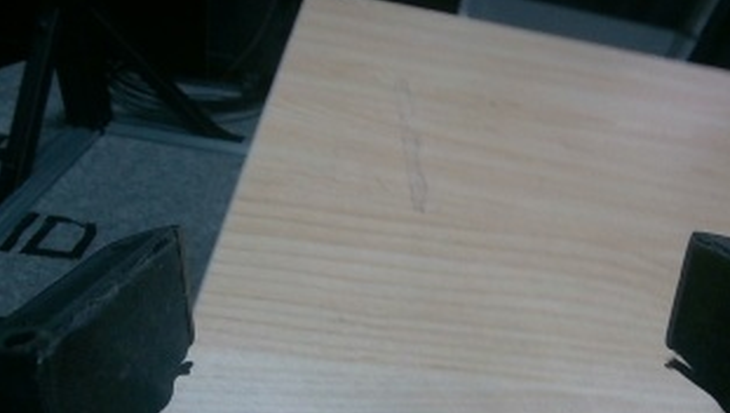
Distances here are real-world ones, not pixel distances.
A straight line from the point at (x=339, y=26) to the point at (x=271, y=151) would be 211mm long.
Seen from the camera, the point at (x=78, y=301) lies at a depth of 65mm.
Looking at the point at (x=656, y=271) and the point at (x=658, y=388), what sits nearer the lens is the point at (x=658, y=388).
Looking through the camera, the point at (x=271, y=151) is about 253mm away.
